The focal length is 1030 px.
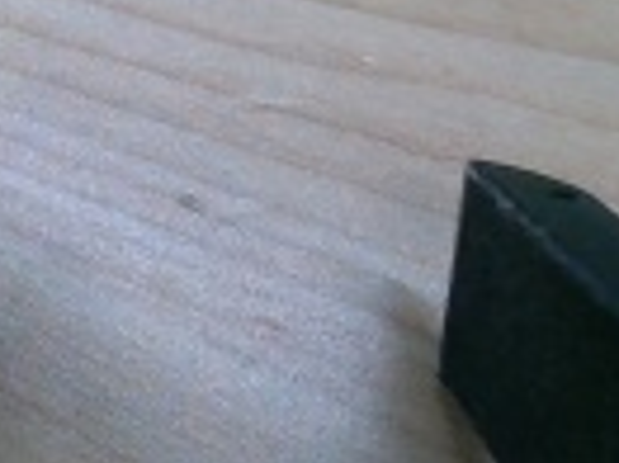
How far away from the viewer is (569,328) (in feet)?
0.26

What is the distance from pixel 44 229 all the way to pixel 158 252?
13mm

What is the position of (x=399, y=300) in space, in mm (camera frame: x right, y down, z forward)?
(9, 7, 115)

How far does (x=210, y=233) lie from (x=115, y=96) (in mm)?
21

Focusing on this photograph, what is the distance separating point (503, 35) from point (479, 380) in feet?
0.17

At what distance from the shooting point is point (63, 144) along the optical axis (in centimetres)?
11.7

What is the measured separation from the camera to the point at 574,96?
13.1 centimetres

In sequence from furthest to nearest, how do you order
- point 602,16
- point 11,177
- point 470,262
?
point 602,16 → point 11,177 → point 470,262

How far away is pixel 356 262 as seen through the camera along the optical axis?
116mm

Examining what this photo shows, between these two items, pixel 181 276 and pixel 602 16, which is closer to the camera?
pixel 181 276

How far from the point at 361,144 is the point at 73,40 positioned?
0.04 metres

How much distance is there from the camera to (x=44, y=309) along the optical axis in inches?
4.23

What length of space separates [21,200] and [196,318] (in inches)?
0.95

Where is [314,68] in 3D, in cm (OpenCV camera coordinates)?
(0.0, -2.0, 12.7)

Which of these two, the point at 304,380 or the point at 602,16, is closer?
the point at 304,380

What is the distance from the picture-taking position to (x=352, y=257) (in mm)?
116

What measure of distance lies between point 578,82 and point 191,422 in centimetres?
6.4

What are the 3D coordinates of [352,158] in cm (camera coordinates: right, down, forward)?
(0.5, -0.9, 12.2)

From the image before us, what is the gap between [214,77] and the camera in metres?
0.12

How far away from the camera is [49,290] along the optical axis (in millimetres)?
108

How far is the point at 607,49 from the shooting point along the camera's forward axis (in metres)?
0.14

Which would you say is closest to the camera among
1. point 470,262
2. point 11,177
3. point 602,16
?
point 470,262

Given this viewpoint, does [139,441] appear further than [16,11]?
No
